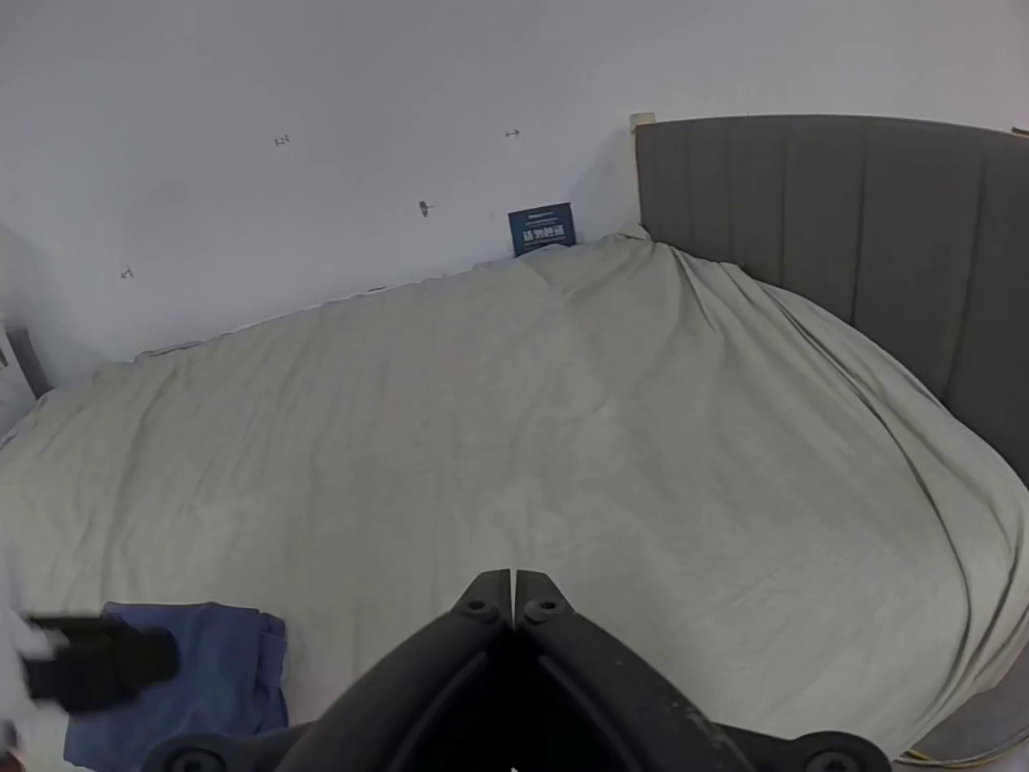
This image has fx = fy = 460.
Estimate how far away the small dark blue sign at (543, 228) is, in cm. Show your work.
Actual size: about 17.4 cm
Edge pixels: (512, 234), (573, 224)
Apparent size = sqrt((573 - 512)^2 + (234 - 224)^2) = 62 px
Distance = focal length * actual size / apparent size = 460 * 17.4 / 62 = 129.1 cm
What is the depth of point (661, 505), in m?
0.378
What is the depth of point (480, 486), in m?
0.438
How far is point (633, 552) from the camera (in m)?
0.343
